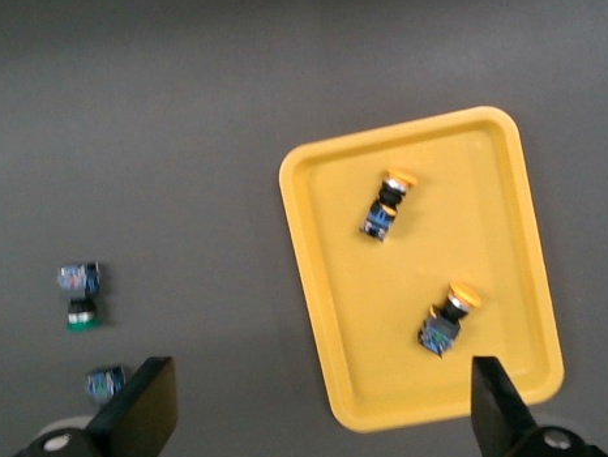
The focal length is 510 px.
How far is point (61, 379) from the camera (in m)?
0.636
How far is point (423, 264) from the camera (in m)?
0.584
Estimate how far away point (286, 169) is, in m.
0.555
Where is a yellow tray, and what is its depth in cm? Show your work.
Location: (466, 226)
Endpoints: (392, 125), (450, 416)
Apparent size = √((450 − 392)² + (416 − 125)²) = 297 px
Actual size ≈ 33.1 cm
Depth = focal length × actual size ÷ apparent size = 510 × 33.1 ÷ 297 = 56.8 cm
